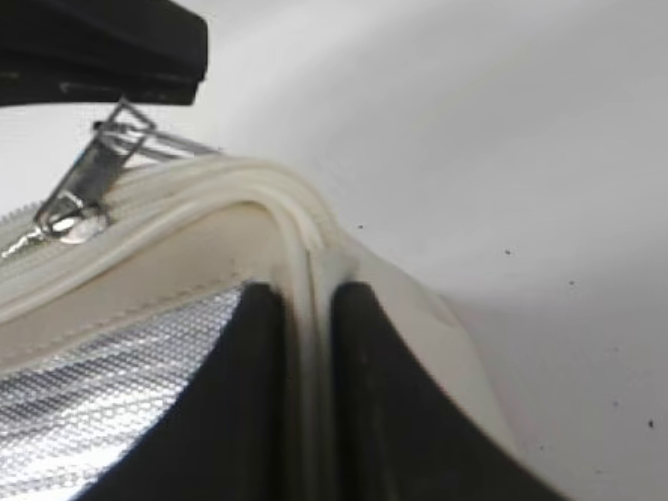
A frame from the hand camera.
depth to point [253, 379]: 9.0 centimeters
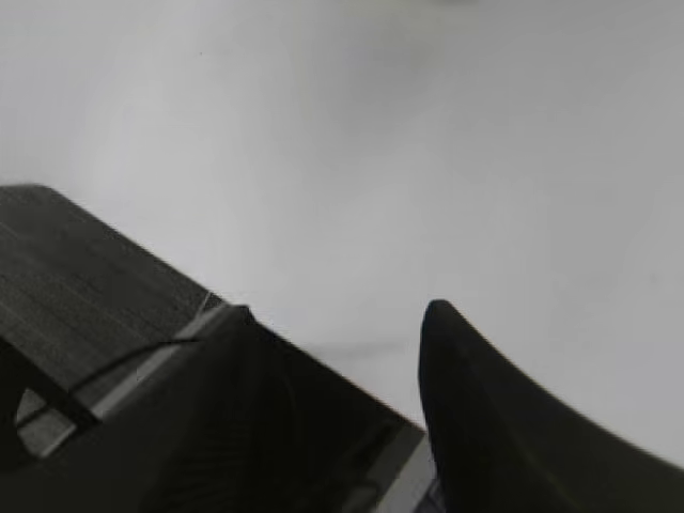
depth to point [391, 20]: 26.2 centimeters
